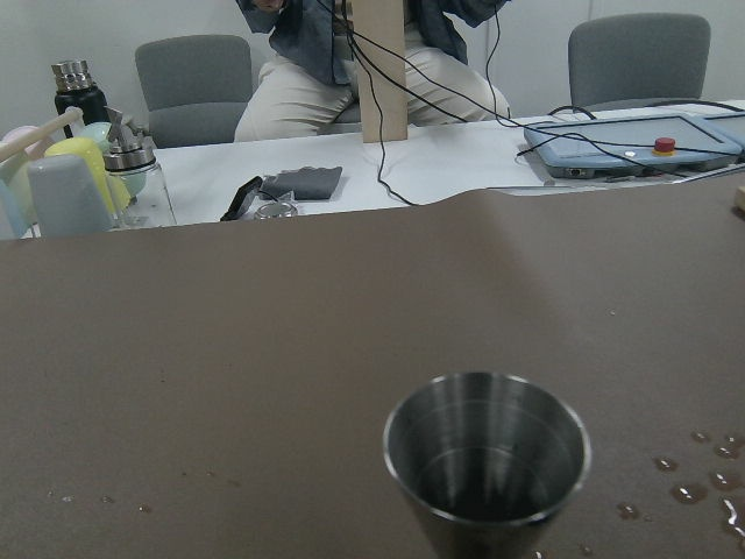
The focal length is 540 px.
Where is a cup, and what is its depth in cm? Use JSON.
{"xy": [487, 454], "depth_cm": 15.4}
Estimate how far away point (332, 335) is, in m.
0.363
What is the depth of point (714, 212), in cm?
47.9
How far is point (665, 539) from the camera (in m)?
0.223
